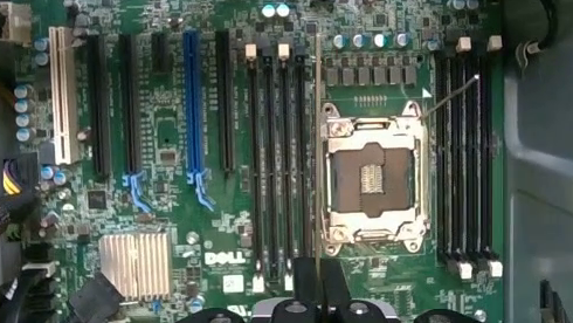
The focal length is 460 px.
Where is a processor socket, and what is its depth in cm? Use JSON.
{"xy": [375, 155], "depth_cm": 30.9}
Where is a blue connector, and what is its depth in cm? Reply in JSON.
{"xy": [192, 40], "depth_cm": 29.4}
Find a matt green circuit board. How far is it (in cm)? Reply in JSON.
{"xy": [389, 41], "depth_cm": 30.8}
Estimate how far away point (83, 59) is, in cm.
29.9
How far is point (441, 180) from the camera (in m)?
0.311
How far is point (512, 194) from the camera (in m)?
0.307
